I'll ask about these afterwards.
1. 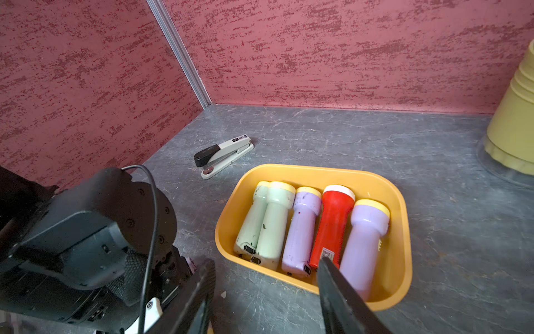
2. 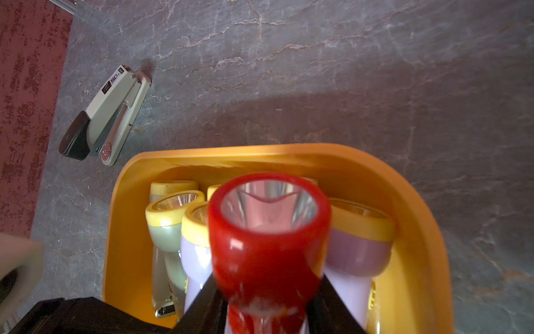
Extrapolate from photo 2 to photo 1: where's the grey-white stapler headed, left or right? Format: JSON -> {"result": "right"}
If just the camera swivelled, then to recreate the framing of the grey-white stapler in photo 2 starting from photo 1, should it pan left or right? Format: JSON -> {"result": "right"}
